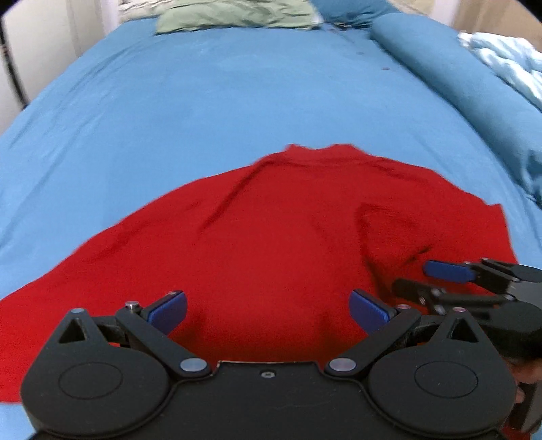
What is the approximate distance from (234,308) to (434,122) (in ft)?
1.751

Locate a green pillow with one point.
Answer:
(236, 13)

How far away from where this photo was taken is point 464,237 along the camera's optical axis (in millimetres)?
254

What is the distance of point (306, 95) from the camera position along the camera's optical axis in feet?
1.326

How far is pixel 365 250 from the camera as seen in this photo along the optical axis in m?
0.237

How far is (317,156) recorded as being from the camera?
0.308m

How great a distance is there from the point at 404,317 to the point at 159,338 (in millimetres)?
88

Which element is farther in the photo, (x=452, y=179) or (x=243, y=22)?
(x=243, y=22)

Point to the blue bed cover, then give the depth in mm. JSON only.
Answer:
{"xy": [203, 101], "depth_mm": 370}

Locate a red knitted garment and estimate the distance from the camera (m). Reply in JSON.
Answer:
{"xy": [271, 220], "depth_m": 0.248}

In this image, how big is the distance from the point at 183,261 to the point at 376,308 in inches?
6.66

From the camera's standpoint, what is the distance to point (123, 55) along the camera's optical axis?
0.522 meters

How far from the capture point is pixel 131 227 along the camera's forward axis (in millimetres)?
230

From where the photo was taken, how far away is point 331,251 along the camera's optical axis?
232 millimetres

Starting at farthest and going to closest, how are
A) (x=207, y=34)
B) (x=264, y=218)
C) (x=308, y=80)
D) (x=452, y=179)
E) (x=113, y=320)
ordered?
1. (x=207, y=34)
2. (x=308, y=80)
3. (x=452, y=179)
4. (x=264, y=218)
5. (x=113, y=320)

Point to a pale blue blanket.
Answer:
[508, 57]

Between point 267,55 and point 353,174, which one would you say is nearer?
point 353,174

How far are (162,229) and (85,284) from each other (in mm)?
99

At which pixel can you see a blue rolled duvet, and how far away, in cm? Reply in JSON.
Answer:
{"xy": [453, 85], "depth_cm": 44.7}

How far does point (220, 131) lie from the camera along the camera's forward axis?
0.325 m

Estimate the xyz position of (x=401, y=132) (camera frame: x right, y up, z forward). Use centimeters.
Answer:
(23.6, 17.6, 37.5)

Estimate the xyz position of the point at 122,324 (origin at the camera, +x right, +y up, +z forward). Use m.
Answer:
(-0.054, -0.035, 0.077)
